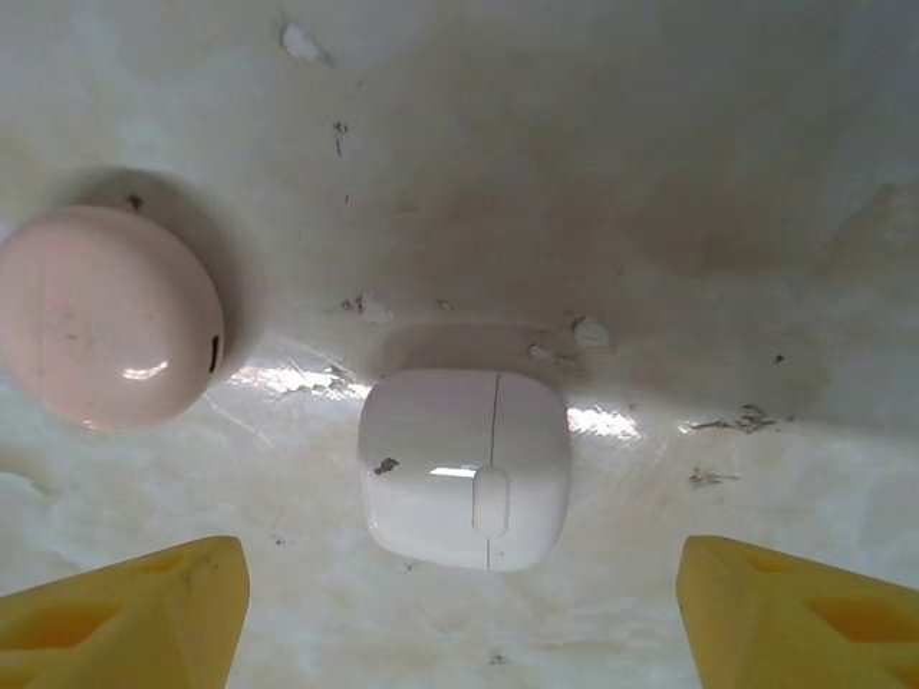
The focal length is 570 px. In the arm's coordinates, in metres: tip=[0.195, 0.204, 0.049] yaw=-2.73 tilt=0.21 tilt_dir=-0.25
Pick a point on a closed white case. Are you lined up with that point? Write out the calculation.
Closed white case: pixel (464, 467)
Going straight down, the gripper lands at: (478, 499)
Error right in the picture ≈ -0.003 m
Error up in the picture ≈ 0.007 m
Picture right, in the arm's axes = (cos(yaw), sin(yaw)) = (cos(-2.73), sin(-2.73)) = (-0.916, -0.400)
Picture up, in the arm's axes = (-sin(yaw), cos(yaw)) = (0.400, -0.916)
Move = error right × picture right + error up × picture up = -0.003 × (-0.916, -0.400) + 0.007 × (0.400, -0.916) = (0.006, -0.005) m
Goal = tip + move = (0.195, 0.204) + (0.006, -0.005) = (0.201, 0.199) m
Length of the move = √(0.006² + (-0.005)²) = 0.008 m
Lined up (within 0.02 m)? 0.008 < 0.02, so yes
